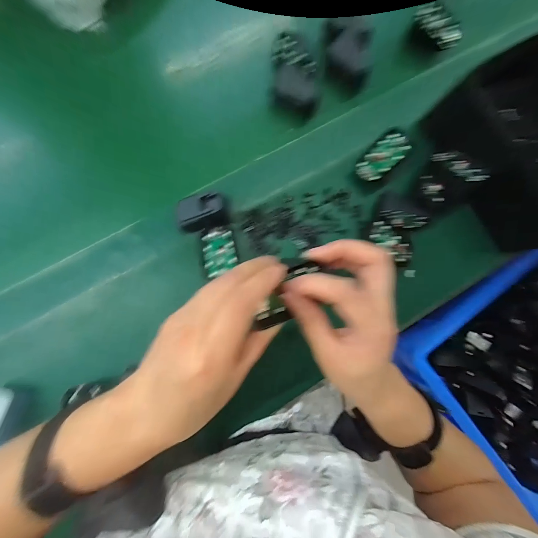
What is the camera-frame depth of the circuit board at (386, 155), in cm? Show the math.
Edge pixels: (359, 178), (406, 134)
Actual size across the line of sight ≈ 8.6 cm
Size in the image = √((406 - 359)² + (178 - 134)²) = 64 px
Focal length ≈ 260 px
Depth = focal length · actual size / size in the image = 260 · 8.6 / 64 = 34.9 cm
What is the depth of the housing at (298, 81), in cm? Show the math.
Edge pixels: (294, 31), (294, 115)
Actual size across the line of sight ≈ 11.5 cm
Size in the image = 115 - 31 = 84 px
Depth = focal length · actual size / size in the image = 260 · 11.5 / 84 = 35.6 cm
